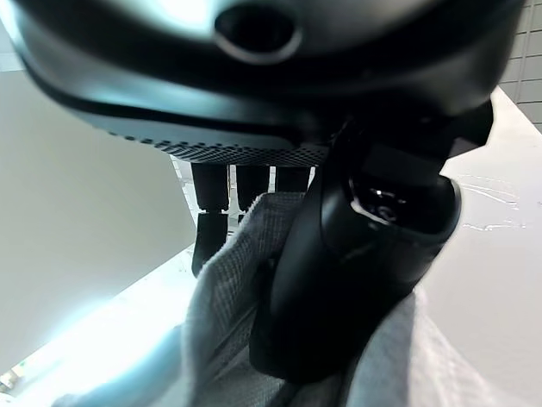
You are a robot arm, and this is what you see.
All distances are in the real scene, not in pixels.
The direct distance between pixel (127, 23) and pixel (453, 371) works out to 99 mm.
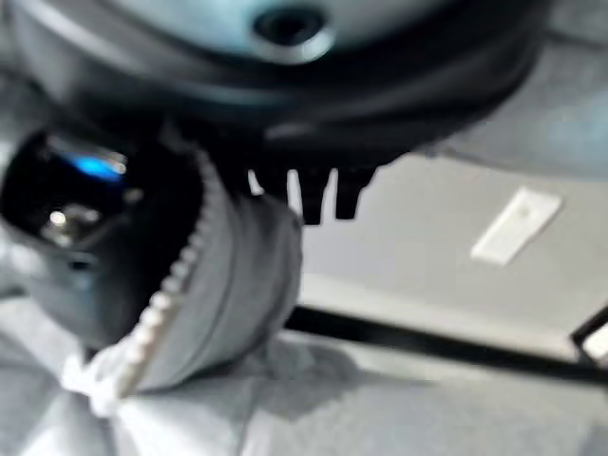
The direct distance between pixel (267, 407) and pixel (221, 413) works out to 31 mm.
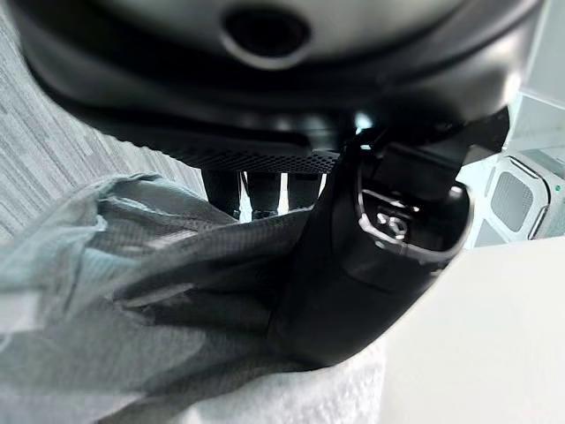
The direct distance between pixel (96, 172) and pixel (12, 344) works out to 1079 mm.
